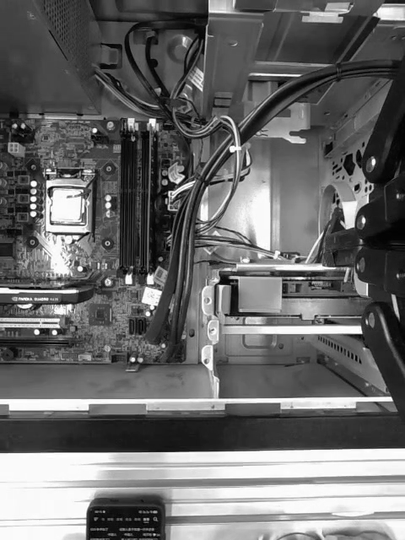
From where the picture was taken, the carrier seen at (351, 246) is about 13.1 centimeters away.
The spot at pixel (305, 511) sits 36.1 centimeters from the camera.
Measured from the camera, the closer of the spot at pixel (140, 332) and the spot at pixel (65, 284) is the spot at pixel (65, 284).
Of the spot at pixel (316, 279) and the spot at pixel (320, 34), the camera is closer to the spot at pixel (316, 279).
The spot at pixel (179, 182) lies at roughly 32.2 centimeters from the camera.
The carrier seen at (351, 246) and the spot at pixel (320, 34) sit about 23.8 centimeters from each other.
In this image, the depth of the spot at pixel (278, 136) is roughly 29.6 centimeters.
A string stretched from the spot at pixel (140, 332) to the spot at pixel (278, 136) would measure 22.4 centimeters.
